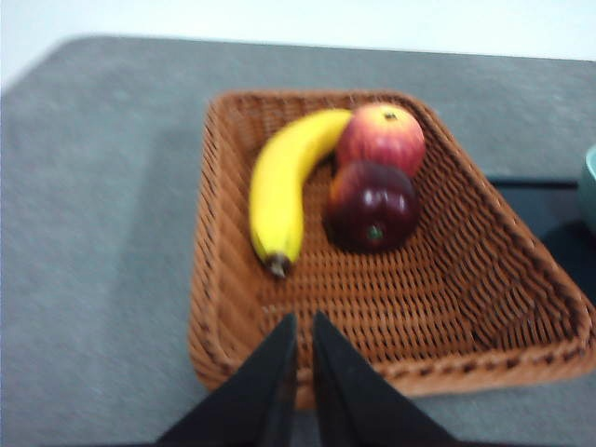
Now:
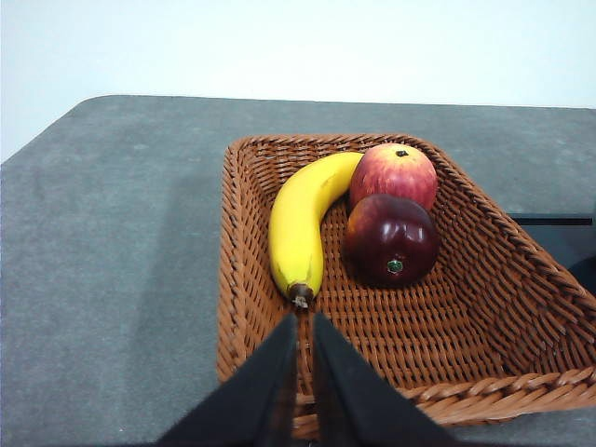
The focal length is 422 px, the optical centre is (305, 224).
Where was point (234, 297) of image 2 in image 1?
[208, 268]
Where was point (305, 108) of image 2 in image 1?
[297, 54]
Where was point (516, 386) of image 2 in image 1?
[479, 361]
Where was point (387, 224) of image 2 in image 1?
[369, 194]
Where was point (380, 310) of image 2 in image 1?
[357, 275]
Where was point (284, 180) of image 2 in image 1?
[269, 139]
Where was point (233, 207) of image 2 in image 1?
[212, 170]
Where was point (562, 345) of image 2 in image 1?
[529, 318]
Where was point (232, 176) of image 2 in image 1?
[213, 137]
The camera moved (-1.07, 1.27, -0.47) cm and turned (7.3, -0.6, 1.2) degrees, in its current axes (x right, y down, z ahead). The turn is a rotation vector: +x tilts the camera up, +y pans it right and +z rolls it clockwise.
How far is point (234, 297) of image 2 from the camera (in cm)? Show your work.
Same point in image 1: (208, 268)
Lens distortion: small
With the camera's turn undone = (208, 268) rotated by (-7.3, 0.6, -1.2) degrees = (212, 325)
Parallax in y = 325 - 297 = 28 px
Pixels from centre = 325 - 224 = 101 px
Depth = (focal length * move down - pixels from centre * move ahead) / parallax = (422 * 1.27 - 101 * (-0.47)) / 28 = (535.94 - (-47.47)) / 28 = 583.41 / 28 = 20.8 cm
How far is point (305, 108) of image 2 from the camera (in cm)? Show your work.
Same point in image 1: (297, 54)
Lens distortion: small
With the camera's turn undone = (297, 54) rotated by (-7.3, 0.6, -1.2) degrees = (299, 114)
Parallax in x = 299 - 305 = -6 px, too small to triangulate
Depth ≈ 68.0 cm
